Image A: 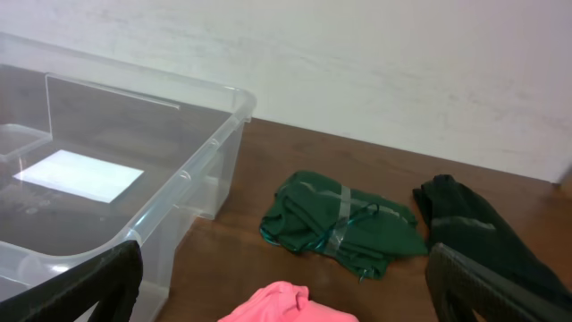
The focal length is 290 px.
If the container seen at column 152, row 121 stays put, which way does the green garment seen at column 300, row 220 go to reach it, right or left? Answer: Left
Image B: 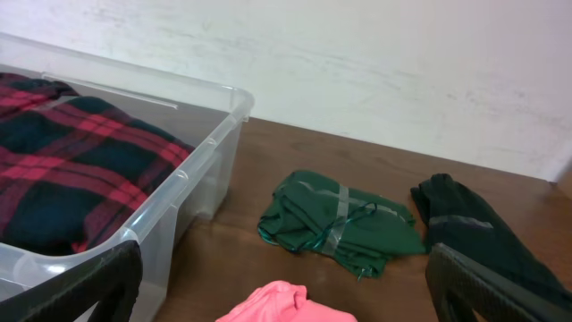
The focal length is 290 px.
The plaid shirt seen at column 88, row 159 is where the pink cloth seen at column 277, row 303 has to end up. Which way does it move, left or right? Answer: Left
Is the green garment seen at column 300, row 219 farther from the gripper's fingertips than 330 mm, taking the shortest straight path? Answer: No
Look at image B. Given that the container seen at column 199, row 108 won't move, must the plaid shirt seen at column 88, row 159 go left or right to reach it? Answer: Right
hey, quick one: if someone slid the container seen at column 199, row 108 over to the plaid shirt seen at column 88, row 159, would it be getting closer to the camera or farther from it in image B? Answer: Closer
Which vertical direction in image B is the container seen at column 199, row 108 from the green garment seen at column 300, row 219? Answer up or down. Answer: Up
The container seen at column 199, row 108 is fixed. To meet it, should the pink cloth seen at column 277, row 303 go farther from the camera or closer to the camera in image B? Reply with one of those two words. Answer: Farther
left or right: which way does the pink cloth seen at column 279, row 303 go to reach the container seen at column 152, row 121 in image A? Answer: Left
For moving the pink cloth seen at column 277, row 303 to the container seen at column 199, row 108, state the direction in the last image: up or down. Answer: Up
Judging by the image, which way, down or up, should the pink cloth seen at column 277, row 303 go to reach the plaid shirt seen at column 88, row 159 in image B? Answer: Up
